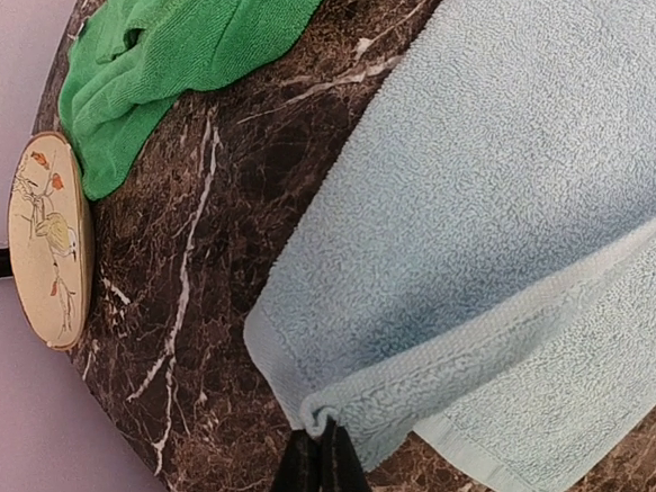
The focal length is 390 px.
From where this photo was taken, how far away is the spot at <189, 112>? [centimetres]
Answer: 21.2
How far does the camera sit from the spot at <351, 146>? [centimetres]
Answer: 16.1
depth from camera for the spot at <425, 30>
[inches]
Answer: 5.5
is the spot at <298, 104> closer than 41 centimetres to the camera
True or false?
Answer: true
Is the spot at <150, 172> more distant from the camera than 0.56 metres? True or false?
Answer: false
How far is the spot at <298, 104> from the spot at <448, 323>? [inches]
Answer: 4.8
